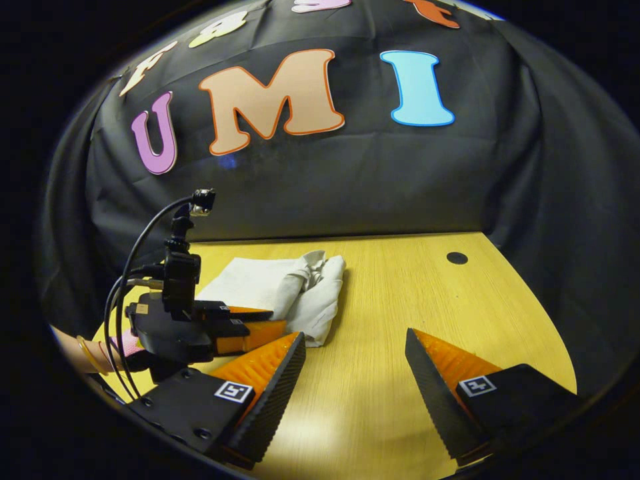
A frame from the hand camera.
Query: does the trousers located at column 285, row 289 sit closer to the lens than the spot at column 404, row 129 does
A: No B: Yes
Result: B
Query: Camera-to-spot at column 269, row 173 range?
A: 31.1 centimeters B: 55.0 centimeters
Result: B
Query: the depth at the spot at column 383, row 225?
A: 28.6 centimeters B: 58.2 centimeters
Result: B
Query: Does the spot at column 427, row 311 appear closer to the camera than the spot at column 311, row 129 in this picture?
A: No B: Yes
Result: B
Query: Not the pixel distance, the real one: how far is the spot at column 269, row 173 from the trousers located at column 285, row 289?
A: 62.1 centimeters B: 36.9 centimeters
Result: B
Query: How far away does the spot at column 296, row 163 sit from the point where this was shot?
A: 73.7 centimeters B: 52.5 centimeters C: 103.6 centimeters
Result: B
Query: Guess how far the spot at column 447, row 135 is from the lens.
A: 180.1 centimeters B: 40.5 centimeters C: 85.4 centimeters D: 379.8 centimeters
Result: B
